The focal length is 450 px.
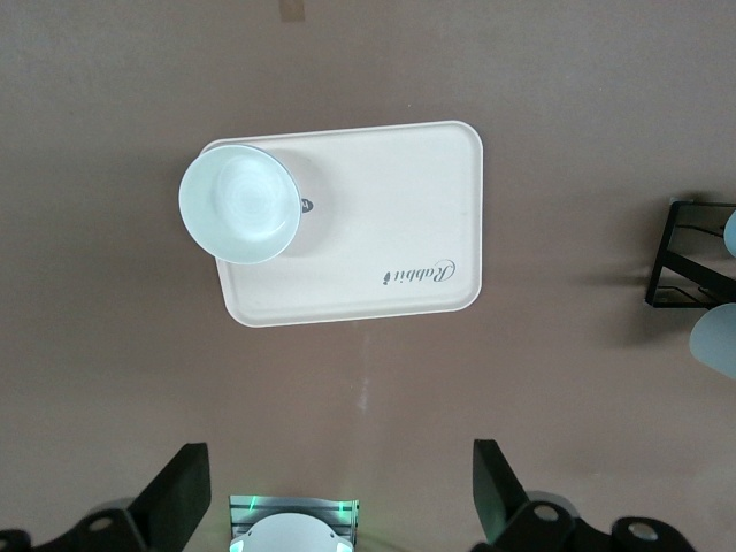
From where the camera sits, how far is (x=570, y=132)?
18.91 inches

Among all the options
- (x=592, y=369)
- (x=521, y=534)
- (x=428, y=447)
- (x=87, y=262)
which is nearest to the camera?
(x=521, y=534)

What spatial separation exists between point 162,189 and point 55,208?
4.88 inches

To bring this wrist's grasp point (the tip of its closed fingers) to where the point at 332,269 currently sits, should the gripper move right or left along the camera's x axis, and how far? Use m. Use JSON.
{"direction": "left", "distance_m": 0.035}

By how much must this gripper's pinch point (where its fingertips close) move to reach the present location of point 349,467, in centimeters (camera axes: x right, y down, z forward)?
(-2.2, 20.7, 47.7)

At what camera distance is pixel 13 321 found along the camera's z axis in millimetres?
541

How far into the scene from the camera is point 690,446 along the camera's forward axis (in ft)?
2.124

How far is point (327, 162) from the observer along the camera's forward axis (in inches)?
19.01

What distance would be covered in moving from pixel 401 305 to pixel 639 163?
313mm

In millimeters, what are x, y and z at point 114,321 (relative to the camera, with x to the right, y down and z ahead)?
(-317, 50, 545)

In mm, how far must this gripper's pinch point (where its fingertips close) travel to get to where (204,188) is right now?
367

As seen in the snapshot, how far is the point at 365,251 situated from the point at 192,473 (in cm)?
39.8

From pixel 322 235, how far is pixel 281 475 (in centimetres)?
36.8

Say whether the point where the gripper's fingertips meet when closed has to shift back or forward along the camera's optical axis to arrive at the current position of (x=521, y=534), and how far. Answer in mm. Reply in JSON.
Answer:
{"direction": "back", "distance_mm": 68}

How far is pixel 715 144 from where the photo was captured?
489 mm

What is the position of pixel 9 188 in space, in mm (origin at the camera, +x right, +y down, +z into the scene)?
(-395, -102, 483)

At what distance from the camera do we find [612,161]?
493mm

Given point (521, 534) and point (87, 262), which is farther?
point (87, 262)

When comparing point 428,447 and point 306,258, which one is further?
point 428,447

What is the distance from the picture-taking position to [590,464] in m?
0.654

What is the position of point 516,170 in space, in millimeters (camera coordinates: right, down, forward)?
(161, -122, 494)

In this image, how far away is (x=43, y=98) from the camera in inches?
17.78

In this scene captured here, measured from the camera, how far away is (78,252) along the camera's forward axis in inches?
20.15

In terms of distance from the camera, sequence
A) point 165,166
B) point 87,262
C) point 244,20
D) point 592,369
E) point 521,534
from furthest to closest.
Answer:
point 592,369, point 87,262, point 165,166, point 244,20, point 521,534

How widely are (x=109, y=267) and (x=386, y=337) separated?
0.341 metres

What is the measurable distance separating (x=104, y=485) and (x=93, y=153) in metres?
0.475

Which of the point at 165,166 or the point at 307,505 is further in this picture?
the point at 307,505
